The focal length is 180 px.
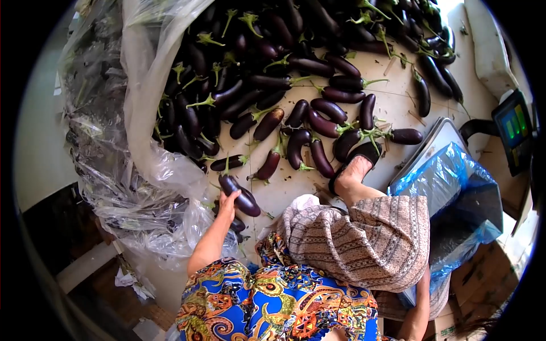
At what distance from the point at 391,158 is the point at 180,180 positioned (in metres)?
0.764

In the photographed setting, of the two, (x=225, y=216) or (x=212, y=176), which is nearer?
(x=225, y=216)

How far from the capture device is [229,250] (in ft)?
2.582

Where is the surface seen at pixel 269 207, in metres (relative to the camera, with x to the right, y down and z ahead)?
(-0.035, 0.152, 0.747)

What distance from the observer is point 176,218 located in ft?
2.590

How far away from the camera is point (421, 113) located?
0.436 meters

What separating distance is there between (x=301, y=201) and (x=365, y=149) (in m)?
0.276

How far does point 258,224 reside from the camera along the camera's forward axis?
0.797 m

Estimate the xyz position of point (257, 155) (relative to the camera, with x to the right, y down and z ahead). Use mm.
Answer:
(-79, -66, 672)

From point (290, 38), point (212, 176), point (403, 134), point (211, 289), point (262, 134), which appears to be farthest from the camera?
point (212, 176)

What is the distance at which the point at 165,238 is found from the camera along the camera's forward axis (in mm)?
812

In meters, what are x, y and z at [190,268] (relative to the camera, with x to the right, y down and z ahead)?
(-0.219, 0.241, 0.349)

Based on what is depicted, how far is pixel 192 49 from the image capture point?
381mm

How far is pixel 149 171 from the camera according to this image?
442 millimetres

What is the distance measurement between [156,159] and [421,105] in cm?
89.1

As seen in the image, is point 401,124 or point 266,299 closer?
point 266,299

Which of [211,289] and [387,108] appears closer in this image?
[211,289]

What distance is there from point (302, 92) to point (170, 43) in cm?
45.7

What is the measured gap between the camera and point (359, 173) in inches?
20.20

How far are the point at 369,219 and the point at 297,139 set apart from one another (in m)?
0.377

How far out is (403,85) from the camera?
0.441 m

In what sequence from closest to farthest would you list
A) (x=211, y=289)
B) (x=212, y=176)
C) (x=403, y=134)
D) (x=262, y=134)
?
(x=211, y=289)
(x=403, y=134)
(x=262, y=134)
(x=212, y=176)

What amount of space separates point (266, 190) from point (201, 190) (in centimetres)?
31.5
